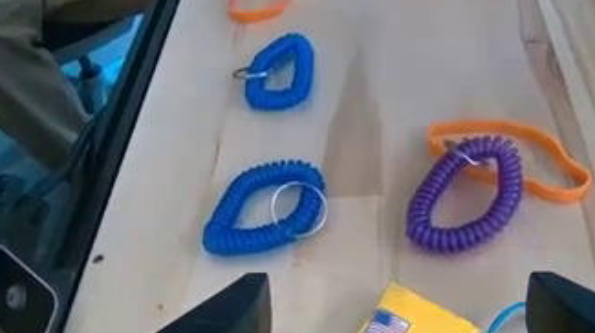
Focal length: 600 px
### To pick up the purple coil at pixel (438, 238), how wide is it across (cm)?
~3.9 cm

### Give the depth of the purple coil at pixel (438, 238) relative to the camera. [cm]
~24.1 cm

